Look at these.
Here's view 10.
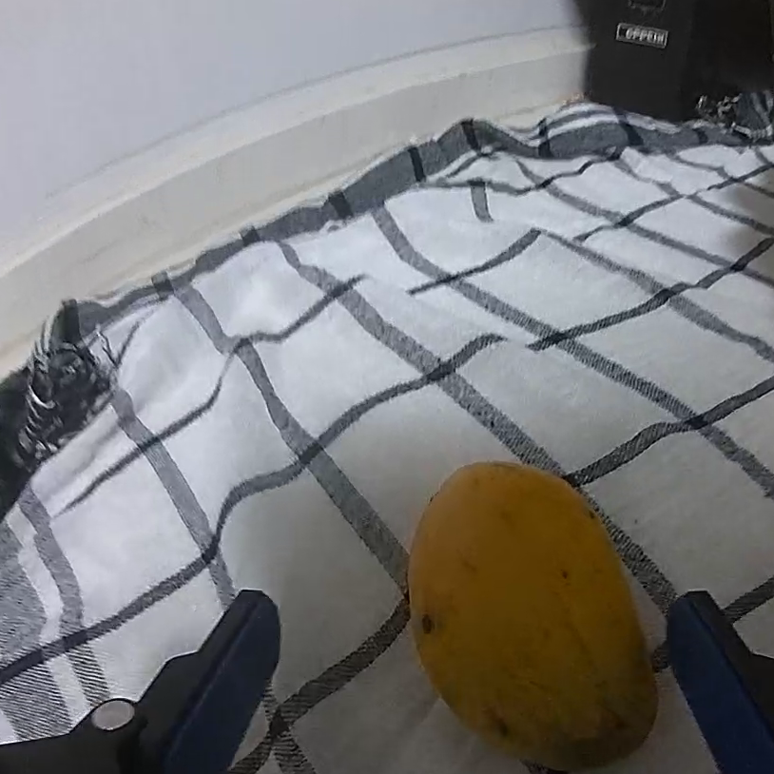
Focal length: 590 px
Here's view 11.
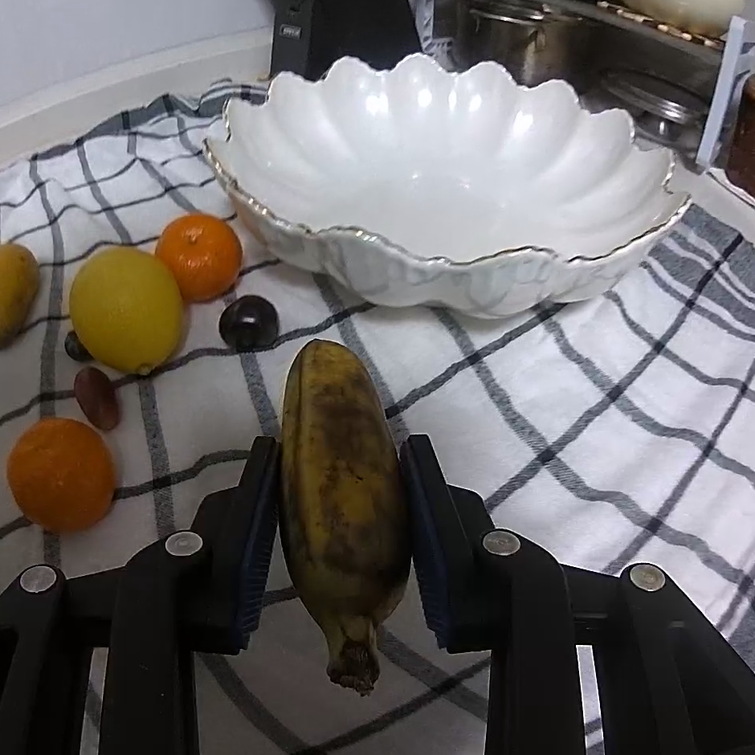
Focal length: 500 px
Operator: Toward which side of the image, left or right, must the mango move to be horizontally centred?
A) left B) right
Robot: B
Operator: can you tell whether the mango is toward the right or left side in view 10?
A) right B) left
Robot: A
